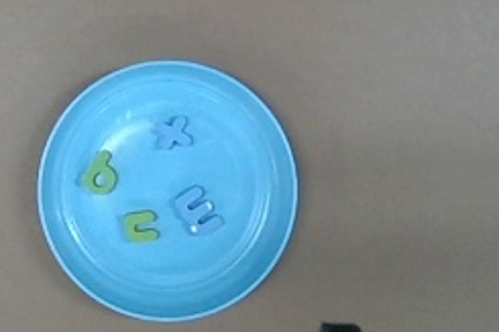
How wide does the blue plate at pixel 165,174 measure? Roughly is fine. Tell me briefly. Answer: Just about 199 mm.
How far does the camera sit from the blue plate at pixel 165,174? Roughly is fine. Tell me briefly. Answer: Estimated at 628 mm.
